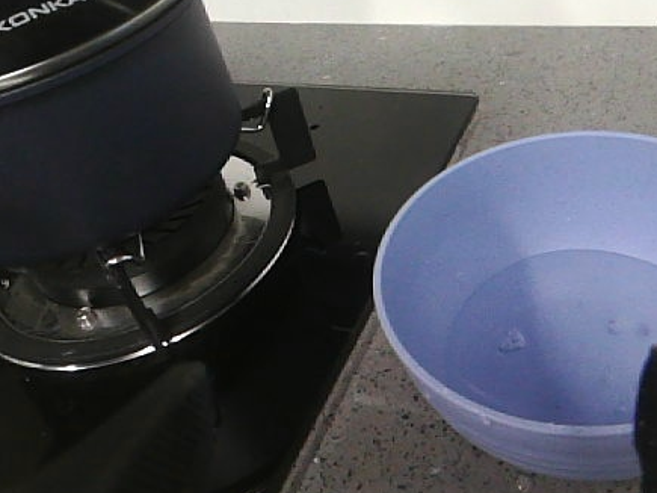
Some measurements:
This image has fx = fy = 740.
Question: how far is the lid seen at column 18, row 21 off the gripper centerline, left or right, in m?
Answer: Roughly 0.15 m to the left.

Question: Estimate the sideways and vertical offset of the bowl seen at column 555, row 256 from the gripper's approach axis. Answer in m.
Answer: Move 0.06 m to the right and 0.07 m down.

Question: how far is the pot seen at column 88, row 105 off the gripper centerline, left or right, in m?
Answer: Roughly 0.13 m to the left.

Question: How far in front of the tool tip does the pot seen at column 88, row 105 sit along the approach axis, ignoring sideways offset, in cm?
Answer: Approximately 18 cm.

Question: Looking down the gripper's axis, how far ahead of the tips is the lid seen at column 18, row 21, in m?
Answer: 0.19 m in the pointing direction.

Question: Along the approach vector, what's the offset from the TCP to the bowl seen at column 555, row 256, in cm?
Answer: I'd say 21 cm.

